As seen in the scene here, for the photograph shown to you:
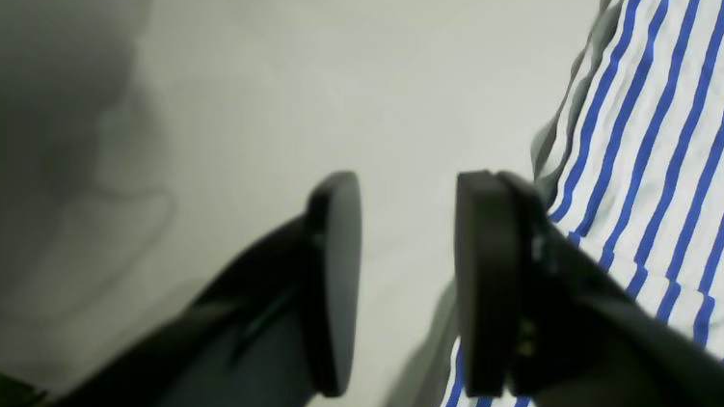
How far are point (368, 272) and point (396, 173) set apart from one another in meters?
0.046

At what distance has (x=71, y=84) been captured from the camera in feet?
0.760

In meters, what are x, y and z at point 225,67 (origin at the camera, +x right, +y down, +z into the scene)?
(-0.058, -0.058, 0.235)

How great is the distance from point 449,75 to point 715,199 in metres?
0.144

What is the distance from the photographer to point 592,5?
251 mm

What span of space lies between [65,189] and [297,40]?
0.374 feet

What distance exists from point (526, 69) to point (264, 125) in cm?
12.5

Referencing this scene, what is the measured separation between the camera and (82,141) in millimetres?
229

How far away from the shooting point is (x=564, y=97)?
24.4 centimetres

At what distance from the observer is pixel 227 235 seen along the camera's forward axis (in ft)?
0.752

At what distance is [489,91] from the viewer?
0.799 feet

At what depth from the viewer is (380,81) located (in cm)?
23.9

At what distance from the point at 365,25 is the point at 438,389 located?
165 mm

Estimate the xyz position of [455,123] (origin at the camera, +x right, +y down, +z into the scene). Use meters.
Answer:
(0.044, -0.037, 0.241)

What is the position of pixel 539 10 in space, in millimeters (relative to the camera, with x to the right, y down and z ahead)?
(87, -94, 249)

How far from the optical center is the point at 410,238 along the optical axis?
235mm

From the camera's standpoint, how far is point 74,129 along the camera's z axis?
0.230 meters

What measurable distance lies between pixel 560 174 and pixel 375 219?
0.089 m
